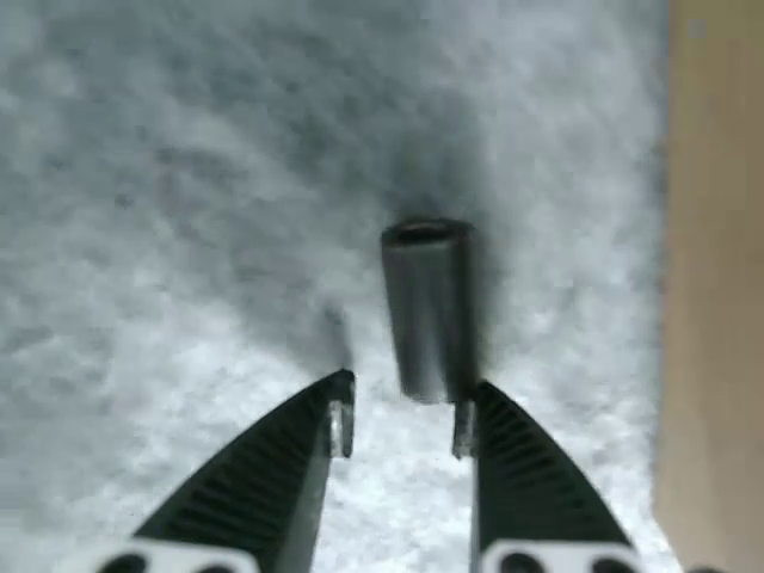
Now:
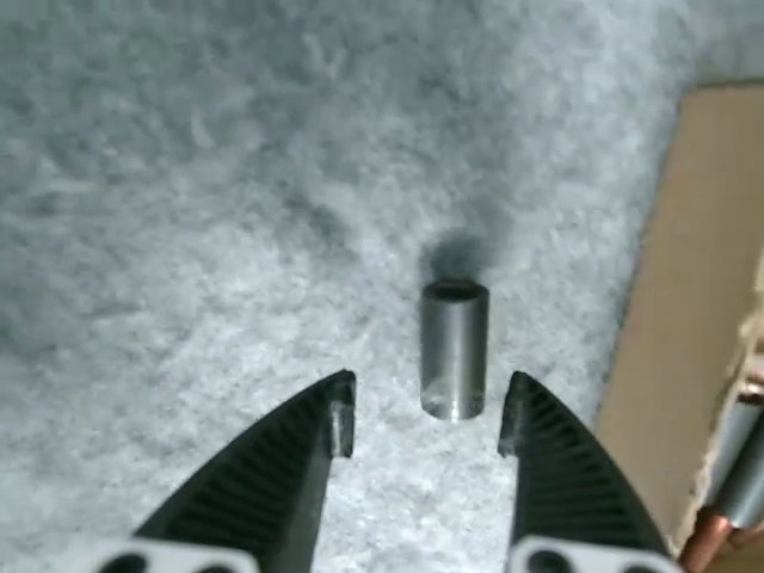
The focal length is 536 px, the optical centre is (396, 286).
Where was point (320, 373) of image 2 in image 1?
[282, 363]
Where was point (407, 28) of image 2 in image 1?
out of view
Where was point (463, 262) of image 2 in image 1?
[414, 181]
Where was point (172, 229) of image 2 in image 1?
[50, 233]
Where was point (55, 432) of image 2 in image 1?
[28, 481]
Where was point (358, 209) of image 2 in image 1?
[255, 148]
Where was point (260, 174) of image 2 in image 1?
[121, 137]
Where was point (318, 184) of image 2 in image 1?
[193, 129]
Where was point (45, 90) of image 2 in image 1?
out of view
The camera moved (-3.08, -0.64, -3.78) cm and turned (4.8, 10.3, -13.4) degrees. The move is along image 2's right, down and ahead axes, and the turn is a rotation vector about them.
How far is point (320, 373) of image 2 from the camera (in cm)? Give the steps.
Same point in image 1: (282, 363)
Lens distortion: small
Without the rotation = (282, 363) rotated by (-4.8, -10.3, 13.4) degrees = (153, 373)
Shift in x = 153 - 320 = -167 px
Pixels from centre = 153 - 396 = -243 px
Depth = (focal length × move right - pixels from centre × move ahead) / shift = (536 × (-3.08) - (-243) × (-3.78)) / (-167) = (-1650.88 - 918.54) / (-167) = -2569.42 / (-167) = 15.4 cm
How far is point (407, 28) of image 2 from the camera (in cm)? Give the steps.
Same point in image 1: out of view, so can't triangulate
Depth ≈ 13.0 cm
